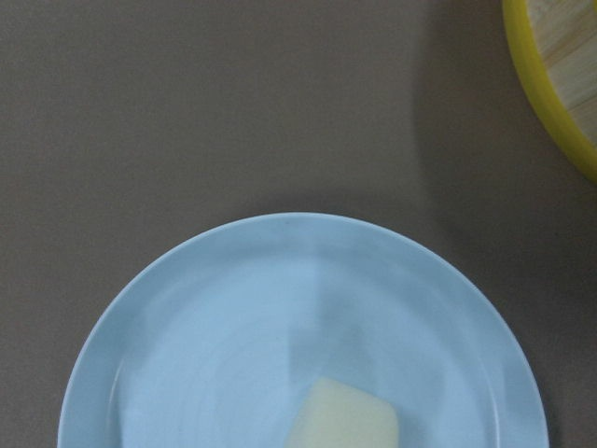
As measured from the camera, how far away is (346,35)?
191 mm

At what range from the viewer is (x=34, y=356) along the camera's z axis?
19.0cm

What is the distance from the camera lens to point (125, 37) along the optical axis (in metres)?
0.195

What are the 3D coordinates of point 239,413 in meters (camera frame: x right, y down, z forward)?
(-0.025, 0.078, 0.180)

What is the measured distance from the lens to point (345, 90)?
0.621 ft

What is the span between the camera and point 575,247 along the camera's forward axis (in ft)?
0.595

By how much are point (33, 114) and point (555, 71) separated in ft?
0.718

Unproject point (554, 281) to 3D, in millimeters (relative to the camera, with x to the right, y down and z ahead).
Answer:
(107, 23, 181)

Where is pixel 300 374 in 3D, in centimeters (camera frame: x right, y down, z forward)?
(0.1, 6.2, 18.1)

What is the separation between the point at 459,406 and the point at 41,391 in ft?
0.584

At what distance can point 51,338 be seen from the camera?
7.47 inches

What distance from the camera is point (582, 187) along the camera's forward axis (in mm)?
183

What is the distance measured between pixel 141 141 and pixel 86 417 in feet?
0.380

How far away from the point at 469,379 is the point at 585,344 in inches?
2.07

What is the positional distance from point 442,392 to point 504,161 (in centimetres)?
10.0

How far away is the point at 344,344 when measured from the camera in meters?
0.181

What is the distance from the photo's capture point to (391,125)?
188 mm

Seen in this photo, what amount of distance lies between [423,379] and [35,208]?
7.22 inches
